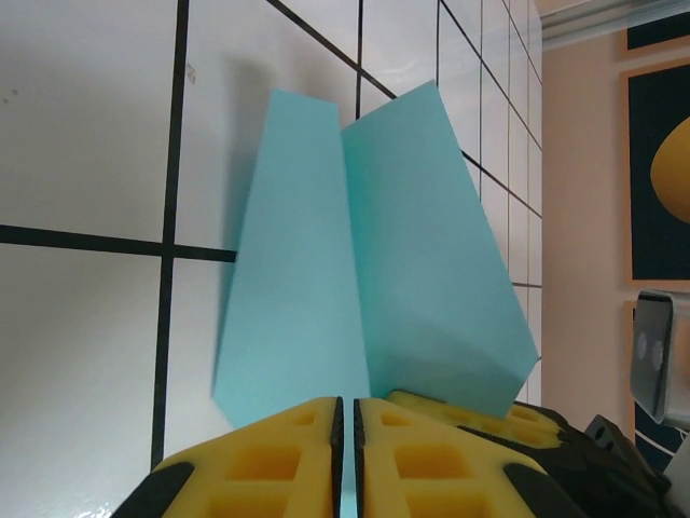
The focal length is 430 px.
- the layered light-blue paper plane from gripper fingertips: 75 millimetres
